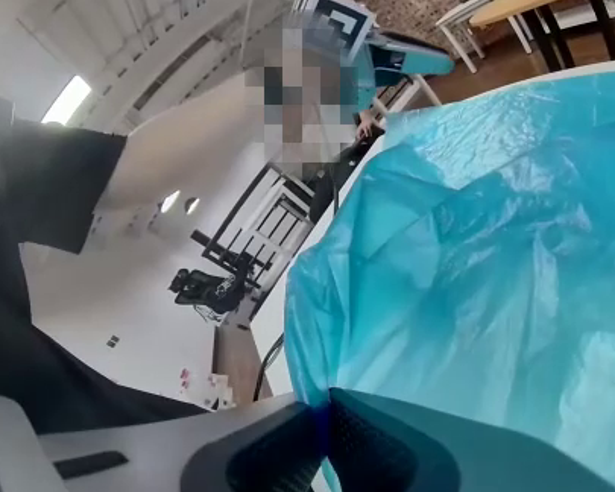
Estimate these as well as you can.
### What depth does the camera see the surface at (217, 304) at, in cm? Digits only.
226

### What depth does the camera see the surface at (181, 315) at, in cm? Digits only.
326

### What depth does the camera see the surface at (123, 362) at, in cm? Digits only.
193

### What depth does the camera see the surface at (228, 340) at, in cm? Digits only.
322

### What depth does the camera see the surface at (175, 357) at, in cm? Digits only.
238

